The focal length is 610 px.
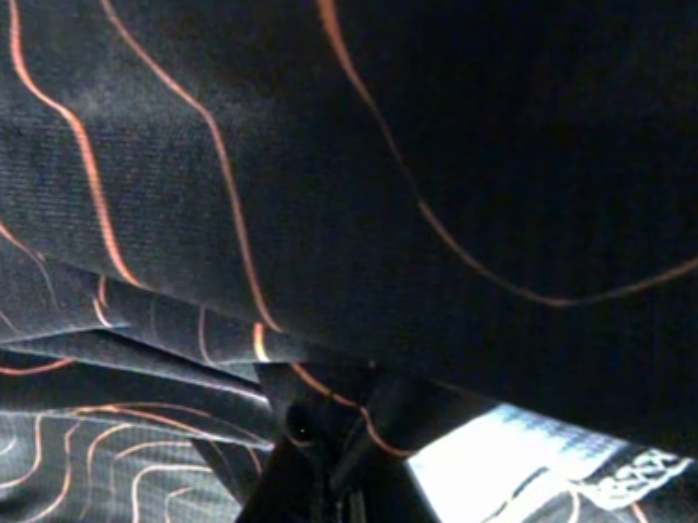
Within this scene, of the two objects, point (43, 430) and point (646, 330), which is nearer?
point (646, 330)

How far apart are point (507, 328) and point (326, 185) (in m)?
0.03

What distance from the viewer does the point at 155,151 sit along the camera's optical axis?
7.7 centimetres

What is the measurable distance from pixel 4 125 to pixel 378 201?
56 millimetres

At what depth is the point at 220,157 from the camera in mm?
74

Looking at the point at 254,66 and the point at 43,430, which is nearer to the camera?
the point at 254,66

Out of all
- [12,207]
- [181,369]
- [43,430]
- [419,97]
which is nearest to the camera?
[419,97]

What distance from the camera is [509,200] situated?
0.06 metres

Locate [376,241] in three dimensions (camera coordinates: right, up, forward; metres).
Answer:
(0.003, 0.002, 0.071)

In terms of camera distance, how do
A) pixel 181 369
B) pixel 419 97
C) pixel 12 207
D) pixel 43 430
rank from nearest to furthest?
pixel 419 97
pixel 12 207
pixel 181 369
pixel 43 430

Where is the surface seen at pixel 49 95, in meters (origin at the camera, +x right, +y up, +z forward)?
(-0.041, 0.022, 0.079)

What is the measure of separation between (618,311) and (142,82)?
61 millimetres

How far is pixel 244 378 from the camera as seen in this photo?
11.8 centimetres

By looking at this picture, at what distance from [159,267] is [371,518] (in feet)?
0.14

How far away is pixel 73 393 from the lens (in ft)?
0.48

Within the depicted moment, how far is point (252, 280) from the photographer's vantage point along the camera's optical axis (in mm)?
79

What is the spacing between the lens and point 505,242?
0.07 metres

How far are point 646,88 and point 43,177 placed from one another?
0.252 feet

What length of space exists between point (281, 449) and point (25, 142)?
0.06 meters

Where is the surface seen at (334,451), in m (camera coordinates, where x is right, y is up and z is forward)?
(-0.002, -0.024, 0.079)

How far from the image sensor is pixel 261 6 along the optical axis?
2.42 inches

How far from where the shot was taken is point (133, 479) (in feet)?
0.60

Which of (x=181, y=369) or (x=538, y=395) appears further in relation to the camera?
(x=181, y=369)
